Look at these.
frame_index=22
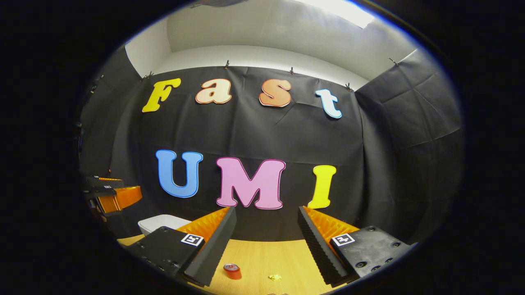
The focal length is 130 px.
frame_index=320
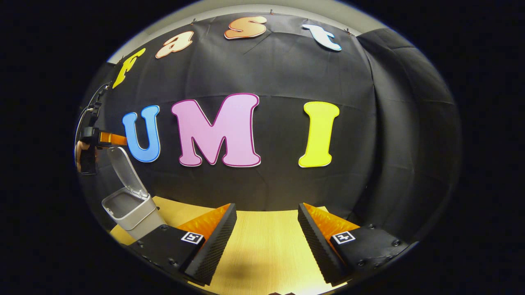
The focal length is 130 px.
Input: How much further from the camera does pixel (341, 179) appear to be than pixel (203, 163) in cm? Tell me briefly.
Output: 7.9 centimetres behind.
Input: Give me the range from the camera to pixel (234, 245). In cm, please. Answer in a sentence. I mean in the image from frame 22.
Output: The depth is 59.2 centimetres.
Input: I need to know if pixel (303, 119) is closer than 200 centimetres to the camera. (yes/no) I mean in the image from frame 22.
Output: Yes
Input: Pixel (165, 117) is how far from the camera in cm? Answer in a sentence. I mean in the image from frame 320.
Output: Pixel (165, 117) sits about 42.2 centimetres away.
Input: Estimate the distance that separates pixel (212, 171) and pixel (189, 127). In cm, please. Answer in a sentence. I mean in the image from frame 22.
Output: It comes to 32.2 centimetres.
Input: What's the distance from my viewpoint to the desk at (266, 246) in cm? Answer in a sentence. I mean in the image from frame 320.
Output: That's 40.5 centimetres.
